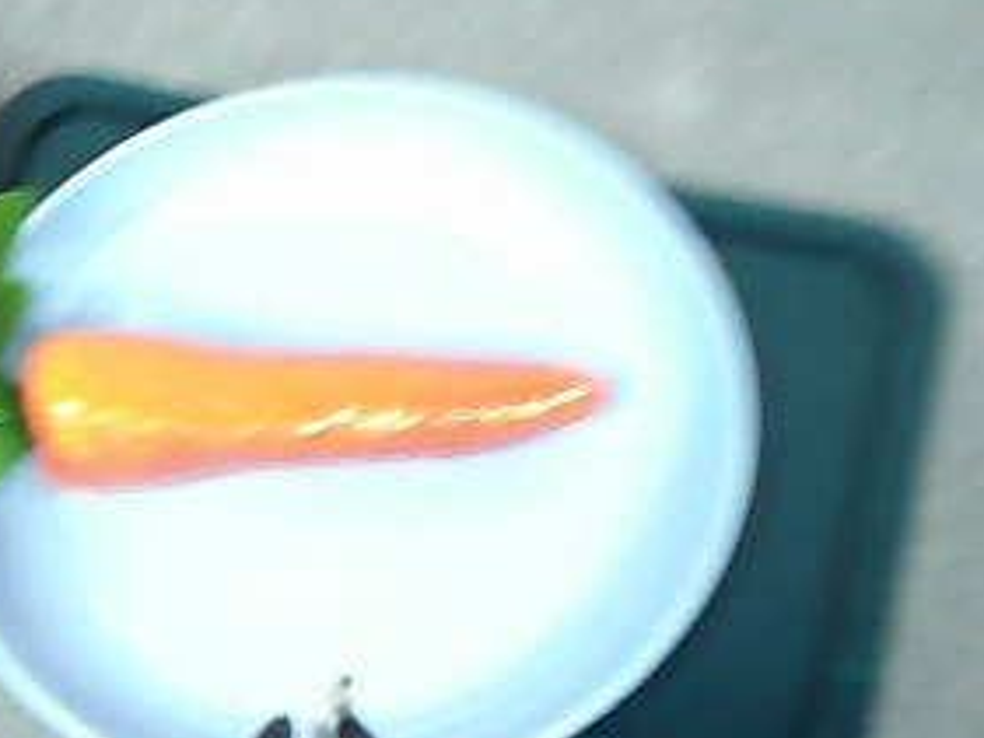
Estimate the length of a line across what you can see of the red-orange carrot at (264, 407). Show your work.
Physical size ≈ 13.7 cm
Edge pixels: (22, 407), (597, 407)
Apparent size = 597 - 22 = 575 px
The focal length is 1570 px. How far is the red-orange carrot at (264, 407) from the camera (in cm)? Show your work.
Depth = focal length · physical size / apparent size = 1570 · 13.7 / 575 = 37.4 cm
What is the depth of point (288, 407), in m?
0.373
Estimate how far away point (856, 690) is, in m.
0.362
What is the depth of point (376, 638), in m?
0.377
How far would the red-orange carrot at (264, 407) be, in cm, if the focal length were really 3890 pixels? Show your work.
Depth = focal length · physical size / apparent size = 3890 · 13.7 / 575 = 92.7 cm
